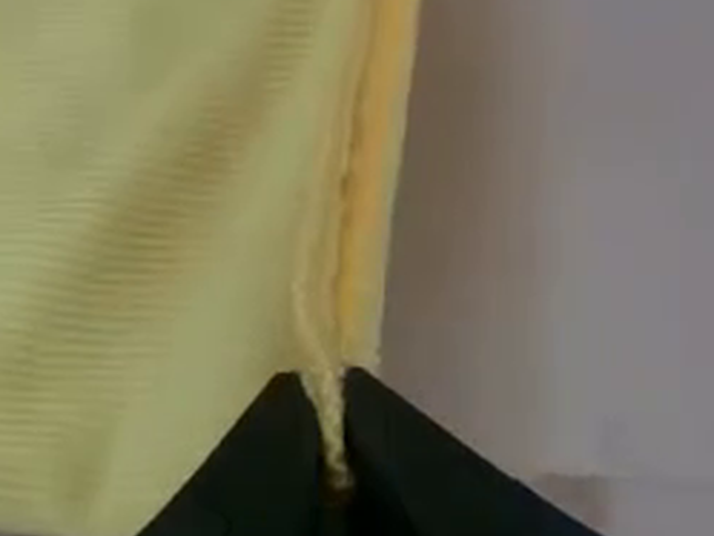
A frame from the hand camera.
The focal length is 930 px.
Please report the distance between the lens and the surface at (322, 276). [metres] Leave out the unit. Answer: 0.140
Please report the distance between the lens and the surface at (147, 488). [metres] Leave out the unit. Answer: 0.133
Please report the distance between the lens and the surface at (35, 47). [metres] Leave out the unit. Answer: 0.168
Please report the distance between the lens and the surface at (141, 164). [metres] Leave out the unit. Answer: 0.156
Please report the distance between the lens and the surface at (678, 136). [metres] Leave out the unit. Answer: 0.167
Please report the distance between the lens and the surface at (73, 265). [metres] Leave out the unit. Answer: 0.149
